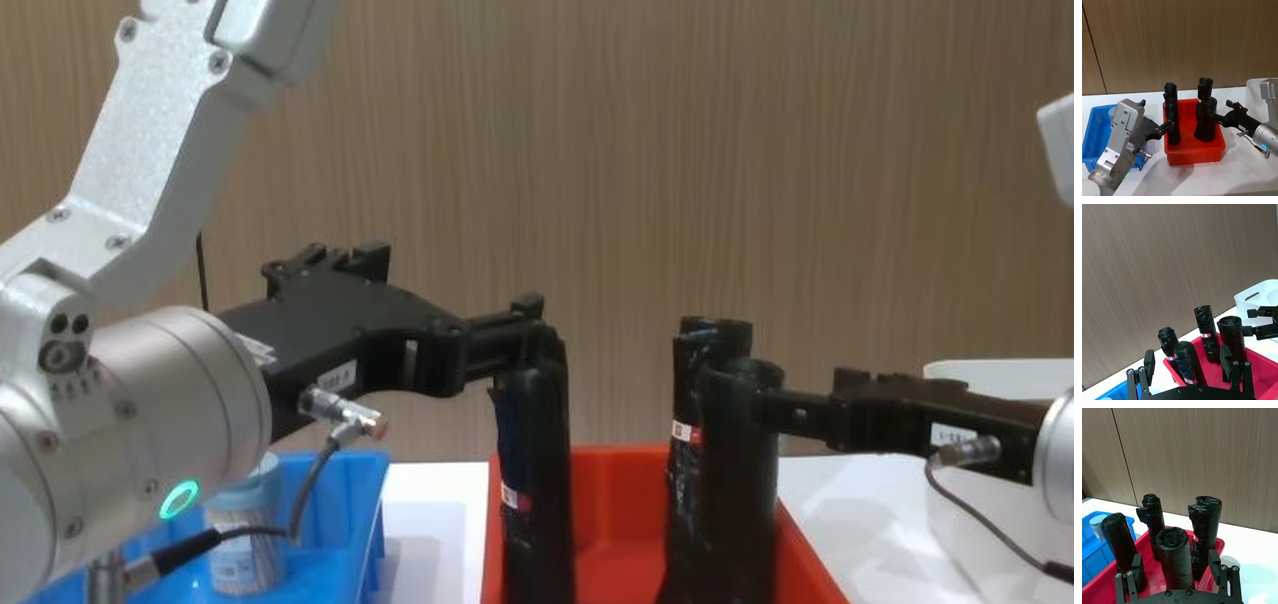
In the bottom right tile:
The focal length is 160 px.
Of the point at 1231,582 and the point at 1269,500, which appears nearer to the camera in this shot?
the point at 1231,582

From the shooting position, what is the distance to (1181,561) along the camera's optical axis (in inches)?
7.50

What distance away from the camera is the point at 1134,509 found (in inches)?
26.08

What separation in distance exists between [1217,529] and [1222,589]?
0.558 feet

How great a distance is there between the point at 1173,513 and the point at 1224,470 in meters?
0.250

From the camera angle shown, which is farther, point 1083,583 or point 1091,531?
point 1091,531

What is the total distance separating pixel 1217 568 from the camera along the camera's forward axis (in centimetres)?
14.2

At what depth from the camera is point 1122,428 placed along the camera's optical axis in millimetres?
531

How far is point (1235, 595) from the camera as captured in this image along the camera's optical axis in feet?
0.384

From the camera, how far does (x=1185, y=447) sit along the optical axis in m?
0.453

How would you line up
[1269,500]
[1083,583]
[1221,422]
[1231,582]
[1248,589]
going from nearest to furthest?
[1231,582] < [1248,589] < [1083,583] < [1221,422] < [1269,500]

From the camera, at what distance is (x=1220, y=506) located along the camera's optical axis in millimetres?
269

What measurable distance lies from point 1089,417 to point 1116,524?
0.550m

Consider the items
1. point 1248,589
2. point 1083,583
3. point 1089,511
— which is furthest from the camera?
point 1089,511

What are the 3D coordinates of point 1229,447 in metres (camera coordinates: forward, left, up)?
(0.395, -0.120, 0.142)

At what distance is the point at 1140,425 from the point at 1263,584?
52.3cm

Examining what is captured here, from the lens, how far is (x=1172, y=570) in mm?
198

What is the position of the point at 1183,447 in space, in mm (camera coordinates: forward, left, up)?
(455, -10, 166)

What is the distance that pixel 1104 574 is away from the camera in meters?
0.277

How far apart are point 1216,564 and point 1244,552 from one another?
274 millimetres

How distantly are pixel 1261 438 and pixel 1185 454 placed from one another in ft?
0.634

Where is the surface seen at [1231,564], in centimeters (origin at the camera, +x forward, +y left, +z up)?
(35.7, -11.3, -13.0)

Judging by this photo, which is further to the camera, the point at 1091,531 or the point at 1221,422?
the point at 1091,531
